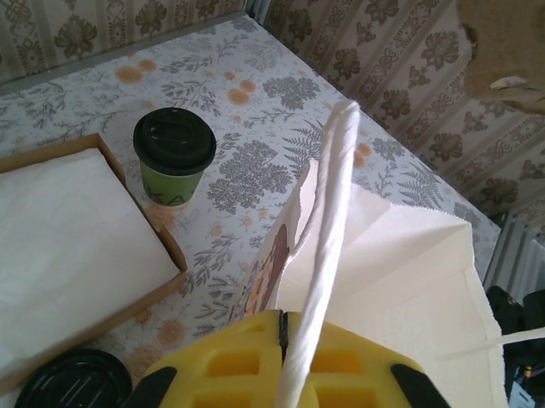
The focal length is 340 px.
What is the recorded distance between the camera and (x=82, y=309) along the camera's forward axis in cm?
31.7

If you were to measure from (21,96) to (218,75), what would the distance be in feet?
0.99

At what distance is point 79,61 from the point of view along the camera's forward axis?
0.54m

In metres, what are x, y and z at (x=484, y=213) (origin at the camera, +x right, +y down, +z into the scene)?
(0.469, 0.021, 0.731)

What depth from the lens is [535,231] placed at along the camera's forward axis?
26.96 inches

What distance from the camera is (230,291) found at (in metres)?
0.42

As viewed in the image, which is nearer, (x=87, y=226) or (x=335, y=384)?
(x=335, y=384)

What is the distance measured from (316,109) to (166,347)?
491 mm

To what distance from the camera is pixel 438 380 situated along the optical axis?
8.64 inches

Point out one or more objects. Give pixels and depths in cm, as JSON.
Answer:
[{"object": "loose black lid", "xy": [75, 386], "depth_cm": 30.4}, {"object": "takeout coffee", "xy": [174, 157], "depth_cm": 34.7}]

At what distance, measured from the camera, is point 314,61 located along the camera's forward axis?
31.25 inches

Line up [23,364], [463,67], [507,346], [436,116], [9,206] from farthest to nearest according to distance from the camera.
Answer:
[436,116]
[463,67]
[507,346]
[9,206]
[23,364]

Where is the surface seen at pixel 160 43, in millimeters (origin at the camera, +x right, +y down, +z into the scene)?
(-204, -292, 610)

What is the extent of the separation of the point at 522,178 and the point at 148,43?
0.75 meters

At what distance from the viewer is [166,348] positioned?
363 millimetres

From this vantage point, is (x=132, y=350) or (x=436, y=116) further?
(x=436, y=116)

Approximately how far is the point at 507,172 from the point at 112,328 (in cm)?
72.8

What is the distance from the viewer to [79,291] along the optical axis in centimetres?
32.5
